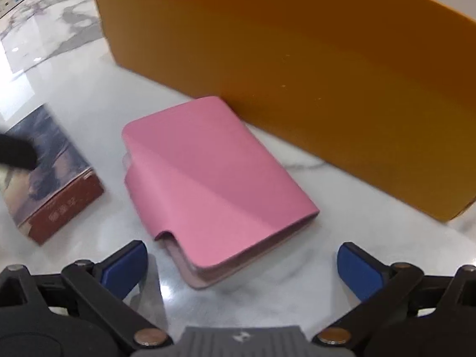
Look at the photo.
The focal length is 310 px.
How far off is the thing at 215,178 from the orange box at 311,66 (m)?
0.071 m
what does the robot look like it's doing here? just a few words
reaching for a small object
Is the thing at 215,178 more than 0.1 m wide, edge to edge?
no
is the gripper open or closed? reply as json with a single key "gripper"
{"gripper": "open"}
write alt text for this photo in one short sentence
a gripper's view of a small pink item on a white marbled surface, beside a large orange-brown object.
